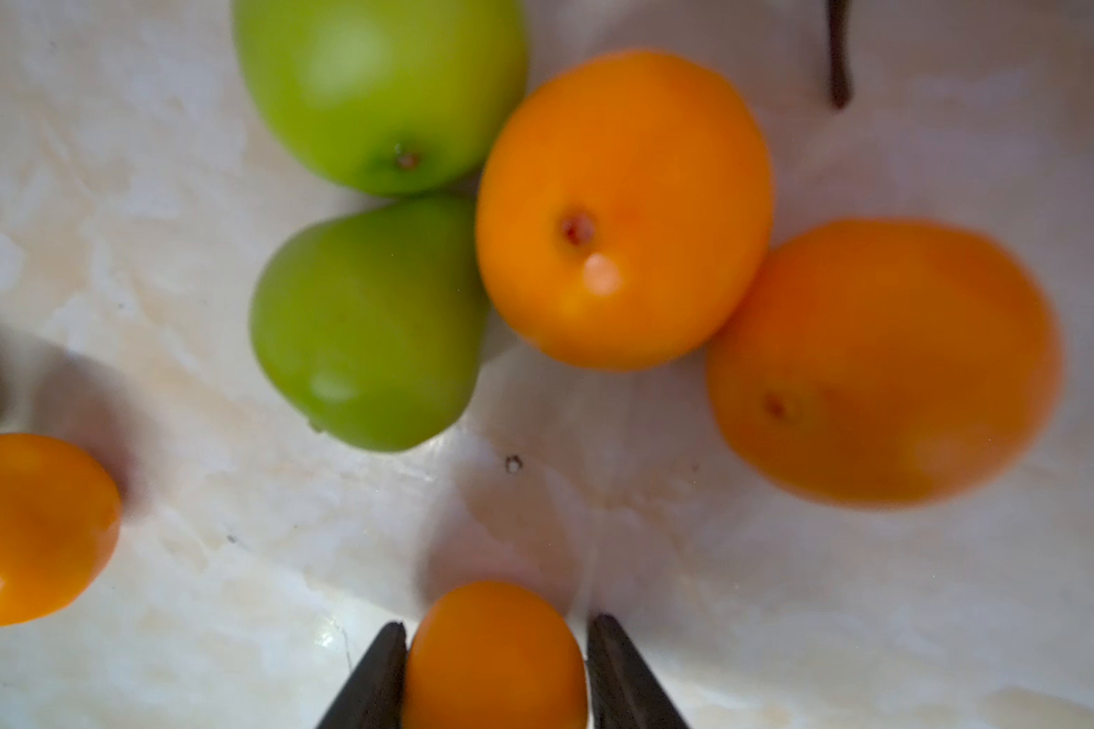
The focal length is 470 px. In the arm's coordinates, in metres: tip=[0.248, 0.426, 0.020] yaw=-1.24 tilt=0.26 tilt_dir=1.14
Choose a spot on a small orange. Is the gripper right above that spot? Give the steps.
Small orange: pixel (494, 719)
Going straight down, the gripper lands at: (495, 646)
Offset right in the image ≈ 0.004 m
Offset up in the image ≈ 0.009 m (as if seen from straight overhead; perspective puts the point's pixel below the landing spot)
Image right, in the arm's axes = (cos(yaw), sin(yaw)) = (cos(-1.24), sin(-1.24)) = (0.325, -0.946)
Image up, in the arm's axes = (-sin(yaw), cos(yaw)) = (0.946, 0.325)
Move = offset right · image right + offset up · image up = 0.004 · (0.325, -0.946) + 0.009 · (0.946, 0.325) = (0.010, -0.001) m
Target = tip + move = (0.248, 0.426) + (0.010, -0.001) = (0.258, 0.425) m
Distance to move = √(0.010² + (-0.001)²) = 0.010 m
Lined up (within 0.02 m)? 0.010 < 0.02, so yes
